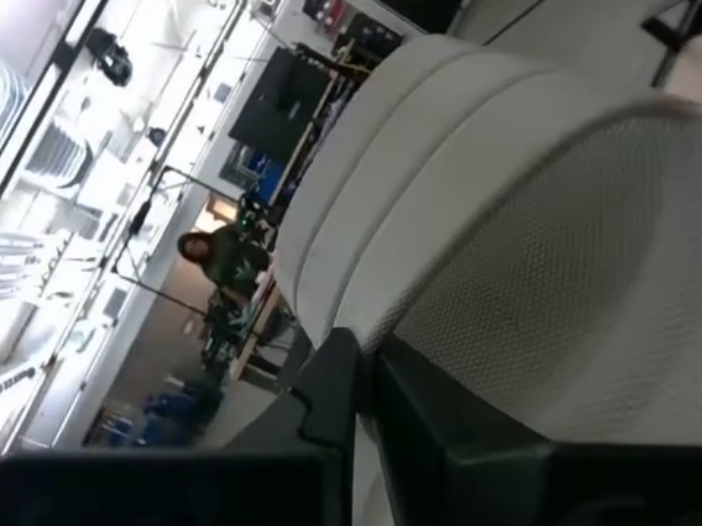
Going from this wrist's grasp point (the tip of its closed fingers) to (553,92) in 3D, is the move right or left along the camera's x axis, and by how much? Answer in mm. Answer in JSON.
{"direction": "right", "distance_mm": 40}

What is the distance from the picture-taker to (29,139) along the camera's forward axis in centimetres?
240.8

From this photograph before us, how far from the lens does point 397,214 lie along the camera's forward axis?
0.105 m

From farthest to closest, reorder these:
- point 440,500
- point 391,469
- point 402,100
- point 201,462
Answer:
1. point 402,100
2. point 391,469
3. point 440,500
4. point 201,462

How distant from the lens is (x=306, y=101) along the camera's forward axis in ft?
10.244

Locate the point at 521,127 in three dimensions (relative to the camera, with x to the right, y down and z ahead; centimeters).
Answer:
(3.4, -2.7, 9.7)

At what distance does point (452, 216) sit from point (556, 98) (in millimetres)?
33

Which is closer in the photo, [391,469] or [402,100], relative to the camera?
[391,469]

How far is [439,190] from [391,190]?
1.2cm

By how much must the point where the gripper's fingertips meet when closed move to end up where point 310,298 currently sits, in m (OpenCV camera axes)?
(-0.012, -0.011, 0.010)

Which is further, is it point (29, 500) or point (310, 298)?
point (310, 298)

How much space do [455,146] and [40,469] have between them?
9.2cm

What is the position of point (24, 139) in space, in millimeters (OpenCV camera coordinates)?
(-1707, -647, 2344)

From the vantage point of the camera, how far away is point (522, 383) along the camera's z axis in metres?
0.147

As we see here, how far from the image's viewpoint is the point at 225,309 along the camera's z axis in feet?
11.462

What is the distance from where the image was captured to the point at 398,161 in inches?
4.29

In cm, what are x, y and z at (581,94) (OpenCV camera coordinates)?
(4.6, -3.4, 9.9)

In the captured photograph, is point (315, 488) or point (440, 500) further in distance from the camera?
point (440, 500)

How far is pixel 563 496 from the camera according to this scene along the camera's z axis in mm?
37

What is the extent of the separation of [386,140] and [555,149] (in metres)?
0.038

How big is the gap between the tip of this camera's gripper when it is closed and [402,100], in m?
0.061

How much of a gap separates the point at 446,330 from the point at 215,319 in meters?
3.430

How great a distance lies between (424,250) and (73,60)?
292.1 cm

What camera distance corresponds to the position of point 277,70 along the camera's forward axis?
307.8 centimetres

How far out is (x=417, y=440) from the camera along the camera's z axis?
67mm

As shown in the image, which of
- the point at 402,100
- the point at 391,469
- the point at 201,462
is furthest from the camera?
the point at 402,100
